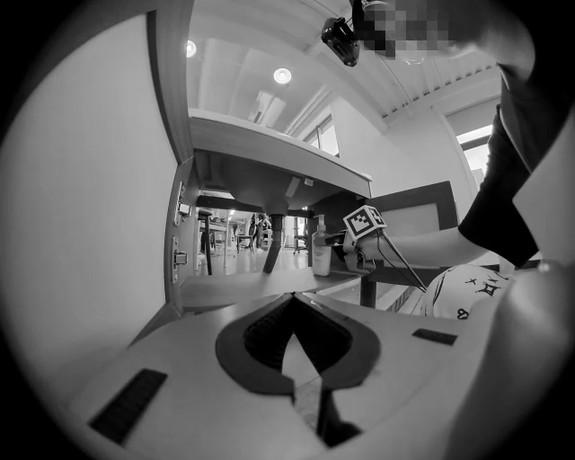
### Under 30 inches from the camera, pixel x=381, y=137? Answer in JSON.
{"answer": false}

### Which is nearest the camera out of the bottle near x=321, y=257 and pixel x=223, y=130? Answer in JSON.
{"answer": "pixel x=223, y=130"}

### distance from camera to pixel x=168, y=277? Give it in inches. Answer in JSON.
{"answer_in": 5.0}

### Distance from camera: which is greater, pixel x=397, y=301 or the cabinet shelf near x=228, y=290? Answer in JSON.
{"answer": "pixel x=397, y=301"}

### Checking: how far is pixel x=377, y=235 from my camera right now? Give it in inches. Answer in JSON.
{"answer_in": 11.5}

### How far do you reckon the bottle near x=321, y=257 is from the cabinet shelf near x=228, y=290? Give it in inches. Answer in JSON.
{"answer_in": 10.8}

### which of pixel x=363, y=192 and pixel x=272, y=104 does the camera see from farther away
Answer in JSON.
{"answer": "pixel x=272, y=104"}

